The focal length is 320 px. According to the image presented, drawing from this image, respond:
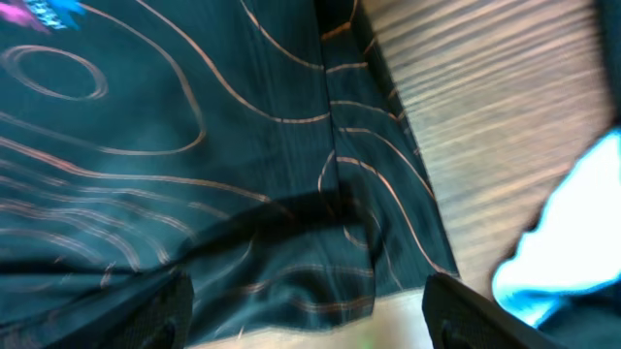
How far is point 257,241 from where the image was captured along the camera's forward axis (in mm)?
133

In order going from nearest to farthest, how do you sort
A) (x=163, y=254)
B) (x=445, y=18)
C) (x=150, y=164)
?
(x=445, y=18)
(x=150, y=164)
(x=163, y=254)

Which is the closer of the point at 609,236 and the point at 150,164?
the point at 150,164

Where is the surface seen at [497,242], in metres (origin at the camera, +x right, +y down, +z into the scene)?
(0.092, 0.034, 0.151)

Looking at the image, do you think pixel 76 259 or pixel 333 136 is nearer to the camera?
pixel 333 136

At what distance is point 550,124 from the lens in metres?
0.116

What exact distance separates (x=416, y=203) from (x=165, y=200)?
0.103 meters

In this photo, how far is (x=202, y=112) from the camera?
10.7 centimetres

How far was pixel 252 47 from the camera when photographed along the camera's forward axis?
0.312 ft

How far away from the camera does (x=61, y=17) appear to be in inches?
3.52

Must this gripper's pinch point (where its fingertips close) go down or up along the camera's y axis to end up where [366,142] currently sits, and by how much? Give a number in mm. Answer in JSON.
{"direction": "up", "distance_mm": 46}

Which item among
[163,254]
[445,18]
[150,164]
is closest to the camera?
[445,18]

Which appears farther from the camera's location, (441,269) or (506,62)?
(441,269)

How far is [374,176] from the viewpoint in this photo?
0.124 meters

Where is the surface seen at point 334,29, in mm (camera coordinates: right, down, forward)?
(8, -43, 94)

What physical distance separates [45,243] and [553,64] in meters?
0.213

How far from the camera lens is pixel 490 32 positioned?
9.7 cm

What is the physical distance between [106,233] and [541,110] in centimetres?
18.1

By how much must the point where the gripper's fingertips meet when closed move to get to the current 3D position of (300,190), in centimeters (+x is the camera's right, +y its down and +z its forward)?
(-0.3, -2.8, 3.1)

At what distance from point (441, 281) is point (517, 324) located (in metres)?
0.023

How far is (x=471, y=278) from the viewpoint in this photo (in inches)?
6.54

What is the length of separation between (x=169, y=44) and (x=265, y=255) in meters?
0.086

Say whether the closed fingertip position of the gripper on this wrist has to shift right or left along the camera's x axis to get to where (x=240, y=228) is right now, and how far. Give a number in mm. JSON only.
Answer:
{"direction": "left", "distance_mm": 29}

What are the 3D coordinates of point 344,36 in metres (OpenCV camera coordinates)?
(0.011, -0.041, 0.095)

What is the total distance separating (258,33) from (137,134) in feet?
0.184

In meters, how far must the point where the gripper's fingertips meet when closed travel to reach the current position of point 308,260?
0.036

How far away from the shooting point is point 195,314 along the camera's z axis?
147 mm
